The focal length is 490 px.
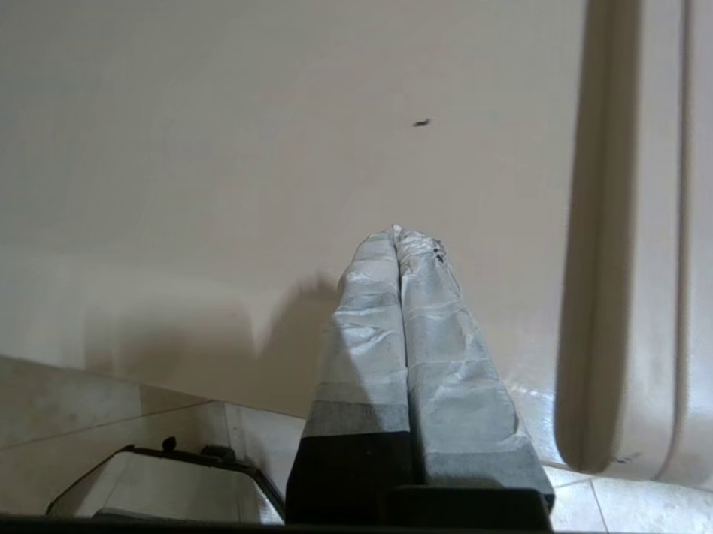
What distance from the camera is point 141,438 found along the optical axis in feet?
2.896

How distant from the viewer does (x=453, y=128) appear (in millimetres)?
200

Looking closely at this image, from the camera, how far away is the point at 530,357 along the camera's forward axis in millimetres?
175

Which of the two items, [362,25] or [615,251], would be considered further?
[362,25]

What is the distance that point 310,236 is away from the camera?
7.57 inches

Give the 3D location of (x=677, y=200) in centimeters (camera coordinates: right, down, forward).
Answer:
(10.6, -2.2, 15.9)

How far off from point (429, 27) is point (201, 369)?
17.3cm

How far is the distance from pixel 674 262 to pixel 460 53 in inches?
4.75

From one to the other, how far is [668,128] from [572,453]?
0.117m

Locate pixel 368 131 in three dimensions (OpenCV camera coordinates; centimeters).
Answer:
(0.5, -5.7, 20.2)

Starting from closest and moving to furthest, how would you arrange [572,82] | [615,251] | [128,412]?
1. [615,251]
2. [572,82]
3. [128,412]

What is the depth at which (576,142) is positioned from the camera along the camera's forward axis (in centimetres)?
19.5

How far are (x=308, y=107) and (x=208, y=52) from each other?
0.055 metres

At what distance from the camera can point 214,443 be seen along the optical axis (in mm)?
857

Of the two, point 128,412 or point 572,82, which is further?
point 128,412

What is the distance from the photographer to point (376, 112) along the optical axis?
20.4 cm

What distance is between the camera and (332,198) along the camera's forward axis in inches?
7.71

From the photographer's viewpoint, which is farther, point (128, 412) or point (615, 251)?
point (128, 412)

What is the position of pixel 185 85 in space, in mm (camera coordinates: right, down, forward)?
(-76, -80, 213)

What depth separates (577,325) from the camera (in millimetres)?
176

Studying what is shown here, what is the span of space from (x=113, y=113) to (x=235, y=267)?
3.64 inches

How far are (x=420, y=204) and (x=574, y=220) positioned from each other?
59 mm

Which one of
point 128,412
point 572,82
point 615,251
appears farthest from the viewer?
point 128,412
